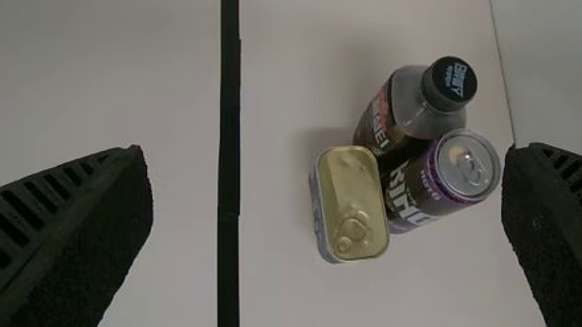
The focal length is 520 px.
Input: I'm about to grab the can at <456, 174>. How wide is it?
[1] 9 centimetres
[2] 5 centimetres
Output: 2
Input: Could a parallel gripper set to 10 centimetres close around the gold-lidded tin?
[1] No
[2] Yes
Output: 2
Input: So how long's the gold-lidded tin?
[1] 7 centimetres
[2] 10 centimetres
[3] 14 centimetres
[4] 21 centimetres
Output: 2
